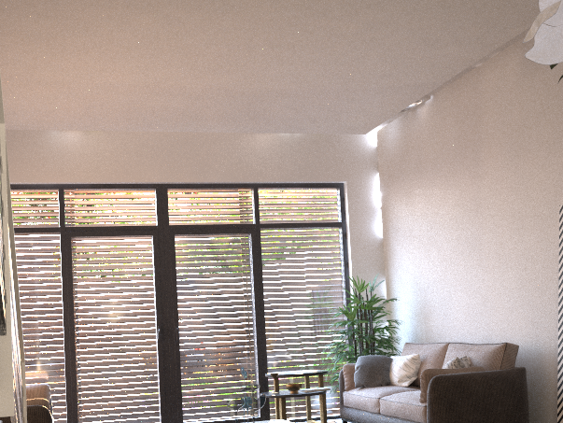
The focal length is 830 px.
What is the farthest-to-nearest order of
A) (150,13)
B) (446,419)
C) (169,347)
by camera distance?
(169,347) > (446,419) > (150,13)

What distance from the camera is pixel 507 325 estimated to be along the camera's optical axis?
7536mm

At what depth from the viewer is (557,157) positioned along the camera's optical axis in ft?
22.4

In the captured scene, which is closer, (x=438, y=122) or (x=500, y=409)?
(x=500, y=409)

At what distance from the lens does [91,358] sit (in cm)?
933

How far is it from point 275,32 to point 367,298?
3987 millimetres

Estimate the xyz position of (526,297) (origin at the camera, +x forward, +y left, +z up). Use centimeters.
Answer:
(725, -216, -76)

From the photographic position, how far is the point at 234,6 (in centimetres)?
596

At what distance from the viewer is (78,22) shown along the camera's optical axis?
6116 millimetres

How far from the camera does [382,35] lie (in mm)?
6724

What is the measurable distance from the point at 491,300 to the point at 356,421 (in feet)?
6.06

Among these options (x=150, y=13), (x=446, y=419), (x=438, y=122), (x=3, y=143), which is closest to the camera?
(x=3, y=143)

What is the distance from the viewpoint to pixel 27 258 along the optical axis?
932cm

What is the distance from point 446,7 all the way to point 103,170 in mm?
4756

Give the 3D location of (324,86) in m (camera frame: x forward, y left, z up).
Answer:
(8.01, -0.41, 1.19)

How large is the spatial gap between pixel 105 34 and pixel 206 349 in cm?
449

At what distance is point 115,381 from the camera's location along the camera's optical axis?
9362 millimetres

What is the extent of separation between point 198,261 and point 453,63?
3921 mm

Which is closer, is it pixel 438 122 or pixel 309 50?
pixel 309 50

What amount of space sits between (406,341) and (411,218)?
1.46 meters

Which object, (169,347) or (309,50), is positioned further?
(169,347)

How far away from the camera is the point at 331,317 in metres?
10.2

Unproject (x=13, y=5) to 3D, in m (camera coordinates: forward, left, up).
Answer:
(5.74, 1.82, 1.39)
